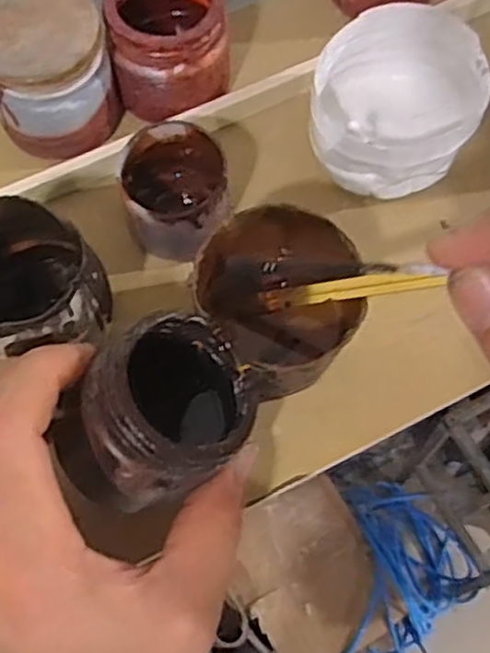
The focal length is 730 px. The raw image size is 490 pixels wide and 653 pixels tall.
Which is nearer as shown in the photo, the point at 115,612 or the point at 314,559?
the point at 115,612

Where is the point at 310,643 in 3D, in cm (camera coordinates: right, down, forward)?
(11.4, 54.9, 125.8)

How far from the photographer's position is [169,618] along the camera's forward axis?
0.715 ft

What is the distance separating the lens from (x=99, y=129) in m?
0.348

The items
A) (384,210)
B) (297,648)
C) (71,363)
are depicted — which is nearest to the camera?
(71,363)

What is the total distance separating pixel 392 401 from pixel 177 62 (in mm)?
176

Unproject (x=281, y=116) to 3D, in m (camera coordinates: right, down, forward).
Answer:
(0.018, -0.106, 0.370)

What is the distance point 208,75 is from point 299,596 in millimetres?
1124

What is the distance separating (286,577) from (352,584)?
0.117 meters

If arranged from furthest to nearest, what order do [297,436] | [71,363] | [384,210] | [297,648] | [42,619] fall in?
[297,648] → [384,210] → [297,436] → [71,363] → [42,619]

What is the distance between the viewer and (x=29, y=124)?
33.1cm

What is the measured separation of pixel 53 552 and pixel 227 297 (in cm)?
13.9

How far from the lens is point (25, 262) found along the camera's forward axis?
0.324 metres

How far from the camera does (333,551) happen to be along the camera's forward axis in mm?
1286

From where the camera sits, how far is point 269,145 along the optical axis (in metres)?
0.365

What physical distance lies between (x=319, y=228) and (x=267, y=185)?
8.1cm

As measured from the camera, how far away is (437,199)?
34.5cm

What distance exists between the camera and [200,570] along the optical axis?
230 millimetres

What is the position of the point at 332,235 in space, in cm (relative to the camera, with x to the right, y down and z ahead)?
(3.4, -3.5, 28.0)

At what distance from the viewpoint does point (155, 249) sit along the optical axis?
0.324 m

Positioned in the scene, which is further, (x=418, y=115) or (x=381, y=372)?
(x=418, y=115)

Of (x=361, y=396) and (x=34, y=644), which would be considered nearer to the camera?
(x=34, y=644)

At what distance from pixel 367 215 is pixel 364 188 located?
0.015 m
